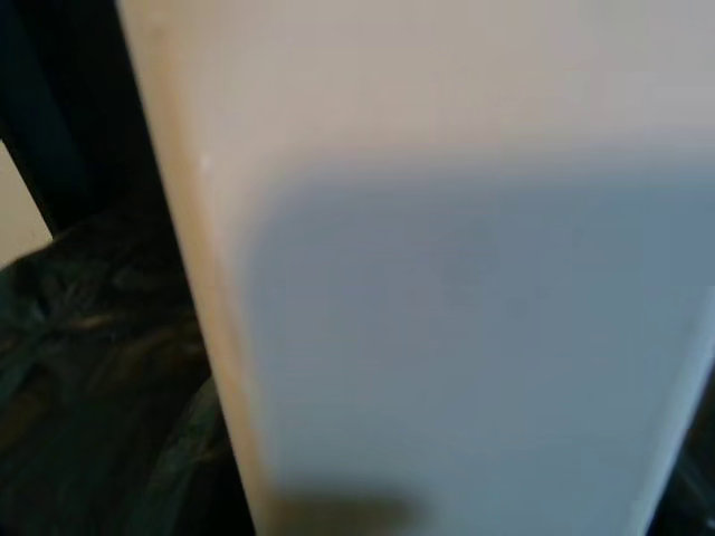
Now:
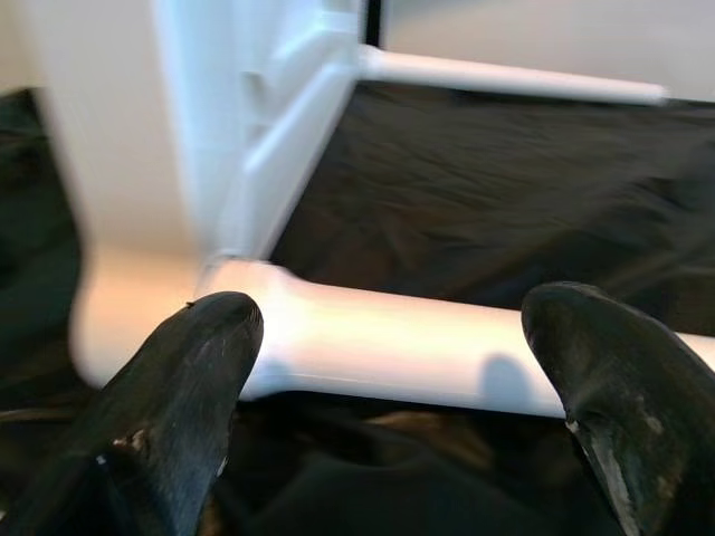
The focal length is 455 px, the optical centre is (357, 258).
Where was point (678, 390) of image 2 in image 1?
on the gripper
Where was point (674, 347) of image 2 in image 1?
on the gripper
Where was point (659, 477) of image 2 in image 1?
on the gripper
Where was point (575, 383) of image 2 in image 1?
on the gripper
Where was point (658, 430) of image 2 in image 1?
on the gripper
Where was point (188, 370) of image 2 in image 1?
on the gripper
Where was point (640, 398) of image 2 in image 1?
on the gripper
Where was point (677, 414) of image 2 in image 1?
on the gripper
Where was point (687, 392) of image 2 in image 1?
on the gripper
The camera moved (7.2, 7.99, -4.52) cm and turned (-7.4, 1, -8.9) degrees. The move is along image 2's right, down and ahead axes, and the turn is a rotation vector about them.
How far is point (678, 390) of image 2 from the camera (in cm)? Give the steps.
Match in image 1: it moves with the camera, so can't triangulate
Depth by eye ≈ 6.0 cm
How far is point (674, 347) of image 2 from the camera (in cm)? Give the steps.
Match in image 1: it moves with the camera, so can't triangulate
Depth by eye ≈ 6.7 cm
